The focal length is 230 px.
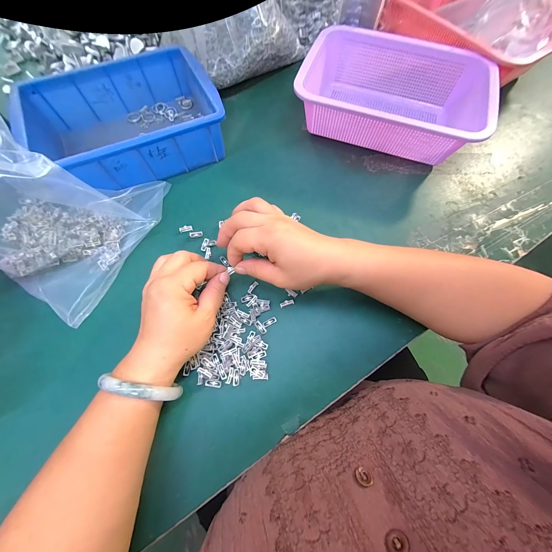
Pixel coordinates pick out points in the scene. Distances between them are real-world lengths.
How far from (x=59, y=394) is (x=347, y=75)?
61.2 cm

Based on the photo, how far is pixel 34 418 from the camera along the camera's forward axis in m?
0.229

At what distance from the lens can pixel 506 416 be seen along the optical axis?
0.166m

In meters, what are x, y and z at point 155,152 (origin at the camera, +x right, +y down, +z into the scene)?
(-0.158, -0.163, 0.306)

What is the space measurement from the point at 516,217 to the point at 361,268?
293mm

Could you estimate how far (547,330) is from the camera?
0.589 ft

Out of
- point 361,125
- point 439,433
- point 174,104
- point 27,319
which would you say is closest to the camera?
point 439,433

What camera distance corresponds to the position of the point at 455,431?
0.174 m

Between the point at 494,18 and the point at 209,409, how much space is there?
2.106 feet

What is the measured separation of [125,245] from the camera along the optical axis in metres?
0.301

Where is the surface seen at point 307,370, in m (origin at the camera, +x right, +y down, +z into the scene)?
(0.034, 0.102, 0.252)

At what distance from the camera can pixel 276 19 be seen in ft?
1.249

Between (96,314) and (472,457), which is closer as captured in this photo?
(472,457)

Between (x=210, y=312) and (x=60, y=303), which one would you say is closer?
(x=210, y=312)

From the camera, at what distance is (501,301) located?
21.3cm

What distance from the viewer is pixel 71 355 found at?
0.825 ft

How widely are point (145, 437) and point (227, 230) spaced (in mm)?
199

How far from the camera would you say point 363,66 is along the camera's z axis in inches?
15.57

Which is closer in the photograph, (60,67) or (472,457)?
(472,457)

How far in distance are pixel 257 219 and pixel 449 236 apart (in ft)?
0.886

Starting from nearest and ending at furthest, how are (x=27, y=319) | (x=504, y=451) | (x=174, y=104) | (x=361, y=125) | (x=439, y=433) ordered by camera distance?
1. (x=504, y=451)
2. (x=439, y=433)
3. (x=27, y=319)
4. (x=361, y=125)
5. (x=174, y=104)

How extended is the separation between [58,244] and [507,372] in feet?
1.583

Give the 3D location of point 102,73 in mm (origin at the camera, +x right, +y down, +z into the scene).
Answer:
(-247, -289, 332)
